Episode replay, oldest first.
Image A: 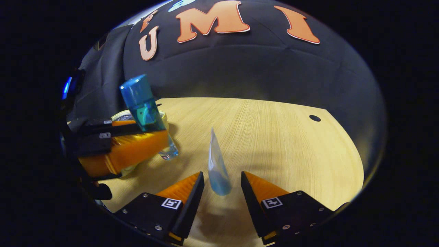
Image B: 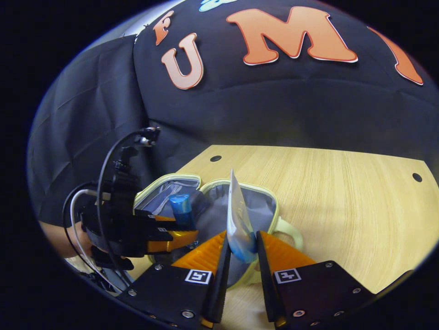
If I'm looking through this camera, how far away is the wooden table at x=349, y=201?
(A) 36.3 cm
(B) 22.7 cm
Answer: (B)
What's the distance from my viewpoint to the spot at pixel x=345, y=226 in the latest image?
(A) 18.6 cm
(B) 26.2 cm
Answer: (A)
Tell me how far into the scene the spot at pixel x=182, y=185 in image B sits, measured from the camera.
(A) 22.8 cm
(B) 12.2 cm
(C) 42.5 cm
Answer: (C)
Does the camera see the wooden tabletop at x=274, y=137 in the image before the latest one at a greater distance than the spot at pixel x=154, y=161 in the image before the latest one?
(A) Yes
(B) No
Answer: (A)
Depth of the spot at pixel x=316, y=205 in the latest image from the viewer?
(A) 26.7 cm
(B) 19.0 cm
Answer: (A)
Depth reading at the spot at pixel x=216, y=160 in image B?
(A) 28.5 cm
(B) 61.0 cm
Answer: (B)
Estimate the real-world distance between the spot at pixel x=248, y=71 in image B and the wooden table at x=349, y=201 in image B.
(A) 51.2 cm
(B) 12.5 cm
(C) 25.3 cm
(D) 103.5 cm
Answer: (A)
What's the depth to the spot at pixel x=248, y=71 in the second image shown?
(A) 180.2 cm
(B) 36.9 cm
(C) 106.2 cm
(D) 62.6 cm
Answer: (B)
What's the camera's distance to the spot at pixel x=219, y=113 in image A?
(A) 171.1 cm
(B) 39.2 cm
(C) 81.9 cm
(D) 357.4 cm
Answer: (B)
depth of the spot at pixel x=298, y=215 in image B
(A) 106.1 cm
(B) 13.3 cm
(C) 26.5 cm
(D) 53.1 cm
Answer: (C)
